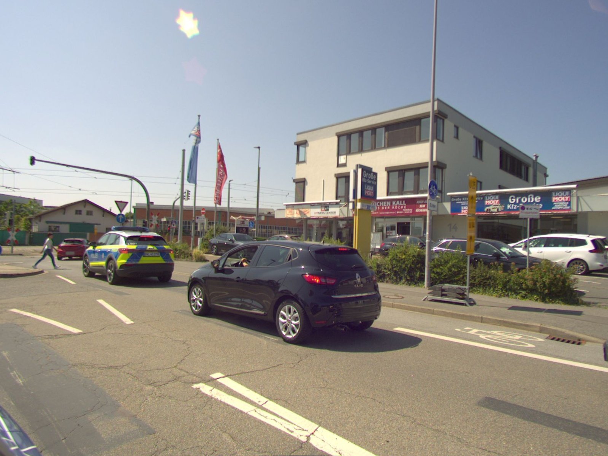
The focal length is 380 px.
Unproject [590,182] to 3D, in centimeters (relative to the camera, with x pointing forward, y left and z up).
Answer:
(1985, -1485, 232)

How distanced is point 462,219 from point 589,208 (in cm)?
695

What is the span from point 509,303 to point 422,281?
278cm

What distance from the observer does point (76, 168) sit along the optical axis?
27.5m

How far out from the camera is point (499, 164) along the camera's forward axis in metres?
35.1

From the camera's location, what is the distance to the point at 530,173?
140ft

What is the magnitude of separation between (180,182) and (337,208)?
12.4 meters

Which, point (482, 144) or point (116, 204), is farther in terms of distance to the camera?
point (482, 144)

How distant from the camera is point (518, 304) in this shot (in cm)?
919

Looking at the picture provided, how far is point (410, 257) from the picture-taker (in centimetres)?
1196

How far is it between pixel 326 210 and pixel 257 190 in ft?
20.9

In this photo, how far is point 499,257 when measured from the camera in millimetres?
11497

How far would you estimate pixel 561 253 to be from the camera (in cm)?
1644

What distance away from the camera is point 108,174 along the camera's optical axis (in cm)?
2888

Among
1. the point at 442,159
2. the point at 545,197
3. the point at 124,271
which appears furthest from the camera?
the point at 442,159

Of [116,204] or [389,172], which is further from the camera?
[389,172]

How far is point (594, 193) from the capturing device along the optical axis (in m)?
19.9

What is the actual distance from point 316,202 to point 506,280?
2382 centimetres

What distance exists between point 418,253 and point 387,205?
14.0 meters

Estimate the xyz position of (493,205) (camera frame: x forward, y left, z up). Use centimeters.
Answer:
(2089, -1036, 119)

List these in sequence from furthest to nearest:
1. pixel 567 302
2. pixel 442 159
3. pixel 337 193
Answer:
pixel 337 193, pixel 442 159, pixel 567 302

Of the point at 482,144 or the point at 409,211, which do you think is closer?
the point at 409,211

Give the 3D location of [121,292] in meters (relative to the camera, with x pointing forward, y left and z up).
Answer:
(10.40, 5.04, -1.72)
